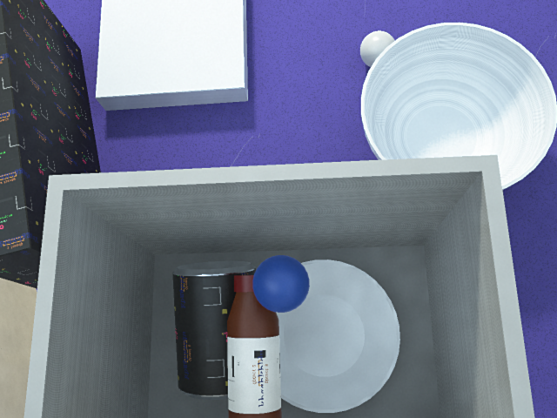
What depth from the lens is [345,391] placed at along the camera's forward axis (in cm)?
51.9

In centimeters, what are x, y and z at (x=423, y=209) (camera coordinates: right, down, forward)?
(11.4, 0.0, 44.0)

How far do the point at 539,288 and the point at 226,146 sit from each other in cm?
35.3

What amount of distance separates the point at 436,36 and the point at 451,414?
360 mm

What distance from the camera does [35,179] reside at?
0.442 metres

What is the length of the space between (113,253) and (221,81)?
236mm

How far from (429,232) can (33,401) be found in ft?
1.148

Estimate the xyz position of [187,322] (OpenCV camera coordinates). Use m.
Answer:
(-0.077, 0.096, 0.471)

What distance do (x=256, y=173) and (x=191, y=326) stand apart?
0.550ft

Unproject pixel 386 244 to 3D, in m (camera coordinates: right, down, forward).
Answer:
(0.108, 0.035, 0.557)

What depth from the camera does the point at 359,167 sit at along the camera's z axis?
366mm

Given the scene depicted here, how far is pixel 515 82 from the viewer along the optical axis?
0.564 metres

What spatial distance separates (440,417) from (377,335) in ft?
0.303

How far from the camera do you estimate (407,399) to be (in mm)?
526

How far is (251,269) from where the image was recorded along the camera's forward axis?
488 millimetres

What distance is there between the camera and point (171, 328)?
562 mm

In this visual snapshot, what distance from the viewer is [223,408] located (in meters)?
0.536

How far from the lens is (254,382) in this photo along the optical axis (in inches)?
16.88
